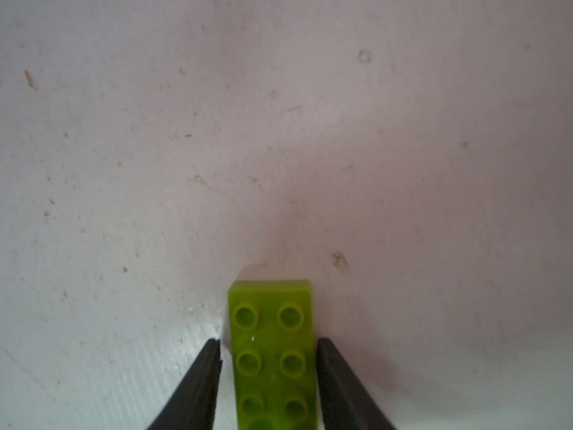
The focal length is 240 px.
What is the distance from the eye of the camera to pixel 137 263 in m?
0.098

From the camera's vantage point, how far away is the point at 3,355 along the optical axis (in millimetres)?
104

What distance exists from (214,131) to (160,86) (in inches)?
1.08

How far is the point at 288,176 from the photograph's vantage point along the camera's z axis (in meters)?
0.093

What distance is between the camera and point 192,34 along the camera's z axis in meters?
0.089

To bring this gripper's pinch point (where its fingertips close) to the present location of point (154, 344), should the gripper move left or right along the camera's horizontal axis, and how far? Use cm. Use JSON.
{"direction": "left", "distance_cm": 4.8}

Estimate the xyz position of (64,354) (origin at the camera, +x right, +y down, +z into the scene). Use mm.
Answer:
(-103, 60, 103)

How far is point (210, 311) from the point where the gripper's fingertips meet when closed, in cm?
2.6

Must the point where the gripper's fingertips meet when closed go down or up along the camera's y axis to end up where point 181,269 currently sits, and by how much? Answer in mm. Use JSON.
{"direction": "up", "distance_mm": 29}

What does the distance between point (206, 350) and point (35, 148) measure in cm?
10.9

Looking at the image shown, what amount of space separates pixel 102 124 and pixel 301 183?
85mm

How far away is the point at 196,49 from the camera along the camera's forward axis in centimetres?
8.9

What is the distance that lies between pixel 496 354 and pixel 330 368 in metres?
0.065

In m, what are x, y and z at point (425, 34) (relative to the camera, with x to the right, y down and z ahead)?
(0.047, -0.058, 0.087)

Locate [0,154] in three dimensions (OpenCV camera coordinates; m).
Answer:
(-0.127, -0.025, 0.095)

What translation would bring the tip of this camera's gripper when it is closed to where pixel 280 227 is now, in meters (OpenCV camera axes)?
(0.007, -0.046, 0.001)

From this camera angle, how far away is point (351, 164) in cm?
9.1

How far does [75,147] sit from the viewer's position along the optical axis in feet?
0.307

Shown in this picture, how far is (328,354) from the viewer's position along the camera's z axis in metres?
0.084

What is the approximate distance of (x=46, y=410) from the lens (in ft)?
0.347

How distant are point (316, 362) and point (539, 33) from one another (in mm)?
127
